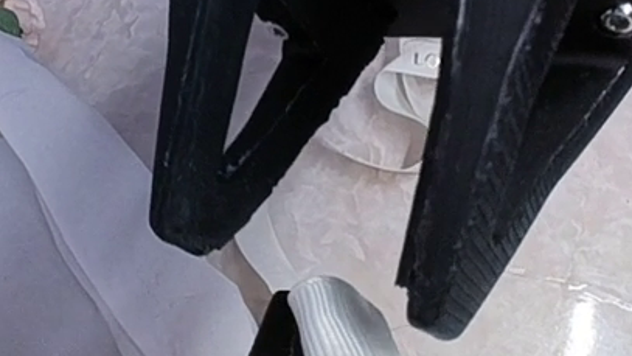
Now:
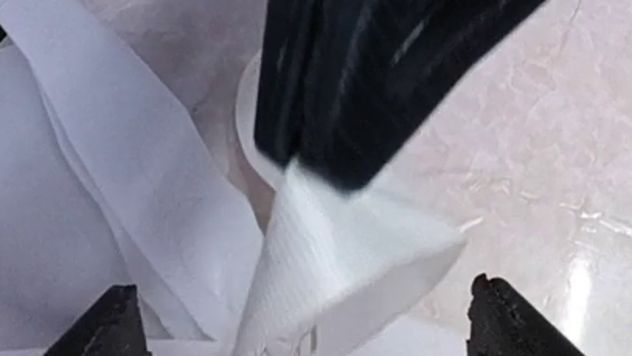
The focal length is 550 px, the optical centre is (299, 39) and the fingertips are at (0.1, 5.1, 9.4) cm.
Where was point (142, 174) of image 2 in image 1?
[136, 274]
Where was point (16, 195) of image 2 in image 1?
[16, 287]
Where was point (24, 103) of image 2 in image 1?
[19, 198]
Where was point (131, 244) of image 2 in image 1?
[127, 341]
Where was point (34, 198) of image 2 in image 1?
[33, 291]
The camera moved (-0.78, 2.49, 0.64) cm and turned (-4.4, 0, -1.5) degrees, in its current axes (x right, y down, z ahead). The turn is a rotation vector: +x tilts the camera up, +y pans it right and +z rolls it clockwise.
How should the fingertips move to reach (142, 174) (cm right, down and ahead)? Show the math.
Match in image 1: (136, 274)
Lens distortion: too large to triangulate
Depth ≈ 20.9 cm
Right of the camera ≈ -6.3 cm
Down from the camera ≈ 5.4 cm
Offset = (right, down, depth) - fingertips = (-6.3, 5.4, 20.9) - (0.1, 5.1, 9.4) = (-6.4, 0.3, 11.5) cm
Would closing now pinch that exact spot? no
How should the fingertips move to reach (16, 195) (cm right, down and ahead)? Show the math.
Match in image 1: (16, 287)
Lens distortion: too large to triangulate
Depth ≈ 20.7 cm
Right of the camera ≈ -12.1 cm
Down from the camera ≈ 6.6 cm
Offset = (right, down, depth) - fingertips = (-12.1, 6.6, 20.7) - (0.1, 5.1, 9.4) = (-12.2, 1.5, 11.3) cm
Would closing now pinch that exact spot? no
